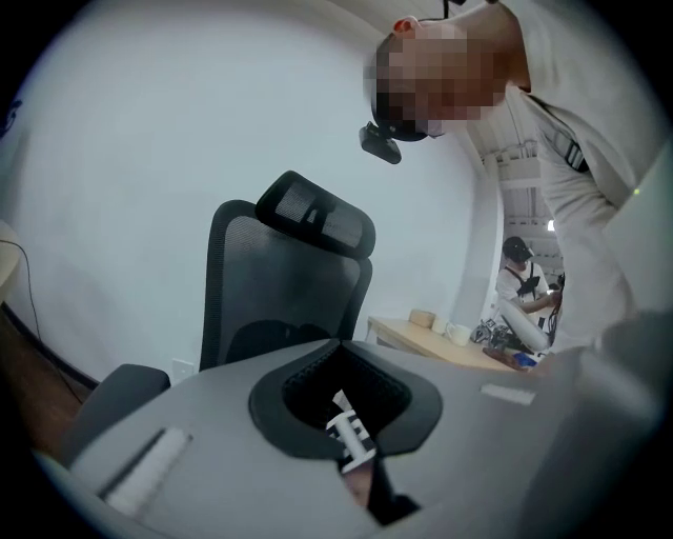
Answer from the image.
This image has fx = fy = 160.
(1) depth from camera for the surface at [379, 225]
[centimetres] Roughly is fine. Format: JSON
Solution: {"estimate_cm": 71}
